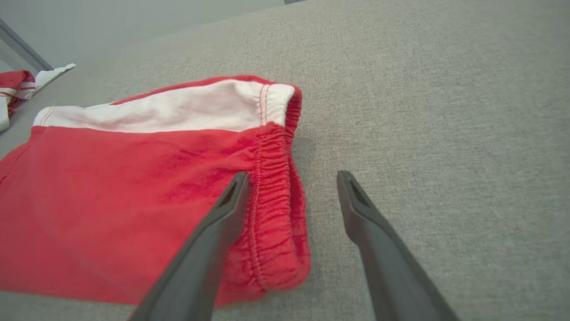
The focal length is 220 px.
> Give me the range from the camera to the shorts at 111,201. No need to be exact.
Looks like 139 millimetres.
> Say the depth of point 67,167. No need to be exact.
About 161 millimetres.
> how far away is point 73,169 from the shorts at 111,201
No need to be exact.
Around 54 millimetres.
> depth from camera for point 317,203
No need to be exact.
Approximately 130 millimetres.
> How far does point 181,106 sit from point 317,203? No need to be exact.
111 millimetres
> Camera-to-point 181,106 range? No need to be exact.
I'd say 149 millimetres.
